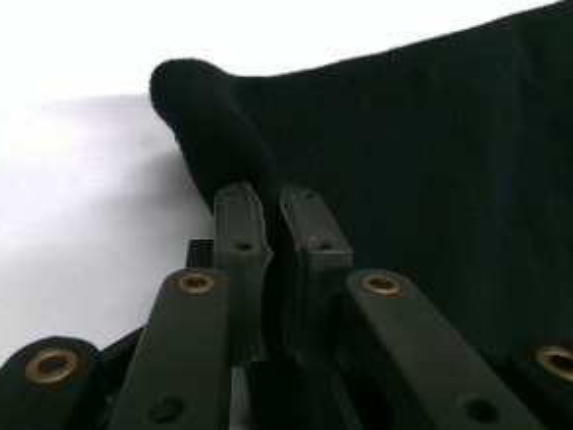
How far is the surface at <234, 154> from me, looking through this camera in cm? Measured from the camera, the surface at <234, 154> is 10.2 cm away.
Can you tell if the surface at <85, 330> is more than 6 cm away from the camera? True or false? true
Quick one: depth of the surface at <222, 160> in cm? The z-distance from the camera to the surface at <222, 160> is 10.2 cm.
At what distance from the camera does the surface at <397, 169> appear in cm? In camera coordinates, the surface at <397, 169> has a depth of 14.2 cm.
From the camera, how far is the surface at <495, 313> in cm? Relative to the camera, the surface at <495, 313> sits at a depth of 14.1 cm.
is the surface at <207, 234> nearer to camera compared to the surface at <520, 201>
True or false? true
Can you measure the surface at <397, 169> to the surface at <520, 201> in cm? From the surface at <397, 169> to the surface at <520, 201> it is 4.9 cm.
